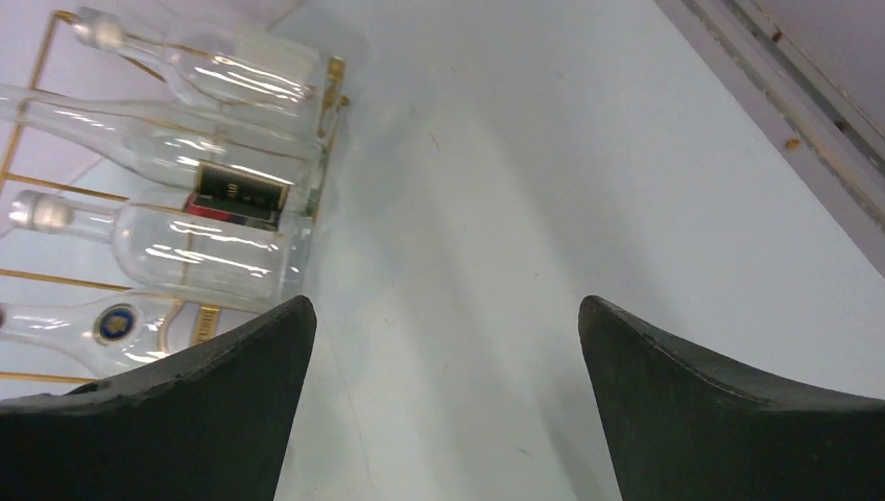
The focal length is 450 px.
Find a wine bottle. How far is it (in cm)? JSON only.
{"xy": [192, 148], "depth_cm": 40.5}
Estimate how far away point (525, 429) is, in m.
0.37
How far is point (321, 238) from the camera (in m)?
0.50
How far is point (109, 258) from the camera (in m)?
0.65
